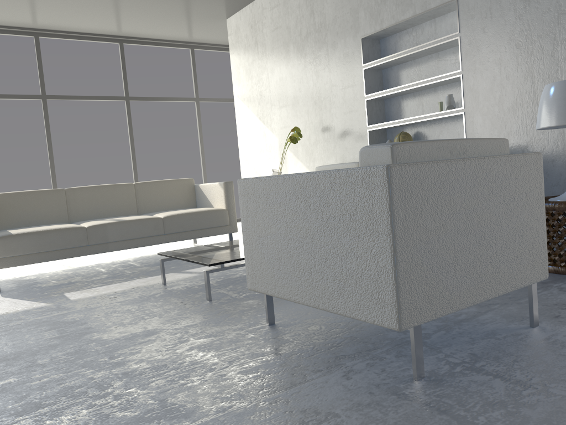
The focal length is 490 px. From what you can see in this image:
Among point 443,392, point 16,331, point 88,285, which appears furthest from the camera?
point 88,285

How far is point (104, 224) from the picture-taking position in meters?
3.57

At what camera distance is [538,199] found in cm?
164

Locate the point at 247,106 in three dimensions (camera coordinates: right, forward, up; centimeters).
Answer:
(-40, 564, 122)

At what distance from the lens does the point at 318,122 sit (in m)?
4.62

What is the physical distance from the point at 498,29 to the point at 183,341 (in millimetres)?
2662

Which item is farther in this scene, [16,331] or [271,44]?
[271,44]

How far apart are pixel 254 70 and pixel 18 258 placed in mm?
3216

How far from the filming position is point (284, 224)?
65.4 inches

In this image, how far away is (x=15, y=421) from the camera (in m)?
1.31

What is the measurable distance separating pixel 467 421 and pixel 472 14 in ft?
9.37

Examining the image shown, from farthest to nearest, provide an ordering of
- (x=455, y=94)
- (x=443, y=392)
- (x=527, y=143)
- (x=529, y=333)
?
(x=455, y=94)
(x=527, y=143)
(x=529, y=333)
(x=443, y=392)

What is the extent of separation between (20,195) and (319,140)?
258 centimetres

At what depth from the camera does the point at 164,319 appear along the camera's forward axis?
7.22 ft

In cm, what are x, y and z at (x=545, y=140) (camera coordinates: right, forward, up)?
(155, 290, 43)

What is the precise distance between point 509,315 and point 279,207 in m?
0.96

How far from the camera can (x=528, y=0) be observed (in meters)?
2.89

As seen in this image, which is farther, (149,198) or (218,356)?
(149,198)

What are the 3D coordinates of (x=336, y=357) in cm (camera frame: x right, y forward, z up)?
(17, 156, -46)

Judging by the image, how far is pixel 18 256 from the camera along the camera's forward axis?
3266mm

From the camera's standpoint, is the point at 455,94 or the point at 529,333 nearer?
the point at 529,333

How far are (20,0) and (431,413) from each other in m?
5.23

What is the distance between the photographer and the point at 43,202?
3879 mm
